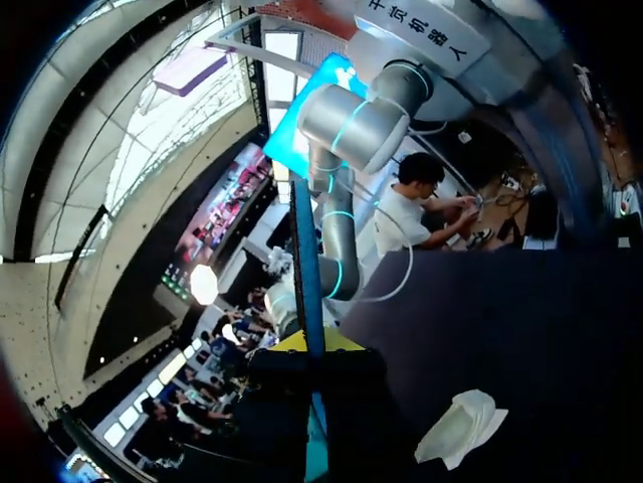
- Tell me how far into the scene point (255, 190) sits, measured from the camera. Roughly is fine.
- approx. 6.5 m
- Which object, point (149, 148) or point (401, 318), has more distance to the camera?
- point (149, 148)
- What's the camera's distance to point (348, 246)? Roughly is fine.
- approx. 0.5 m
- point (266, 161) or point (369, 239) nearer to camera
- point (369, 239)
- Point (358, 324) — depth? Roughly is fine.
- approx. 0.9 m
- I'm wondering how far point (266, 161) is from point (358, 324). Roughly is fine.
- approx. 6.7 m
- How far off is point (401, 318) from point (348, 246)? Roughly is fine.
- approx. 0.3 m
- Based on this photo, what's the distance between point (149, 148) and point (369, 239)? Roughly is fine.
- approx. 5.2 m
